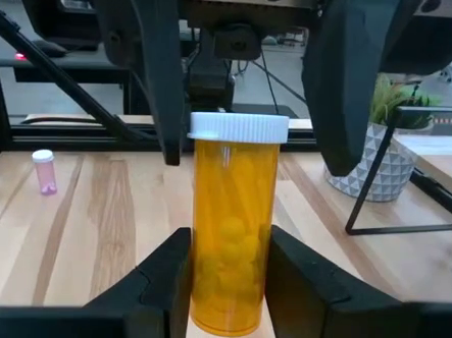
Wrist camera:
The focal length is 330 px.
Operator: Could a parallel gripper set to 40 mm close around the orange medicine bottle?
[A] No
[B] Yes
Robot: [B]
Operator: Longest visible extent of the orange medicine bottle?
[A] 36 mm
[B] 99 mm
[C] 164 mm
[D] 60 mm
Robot: [D]
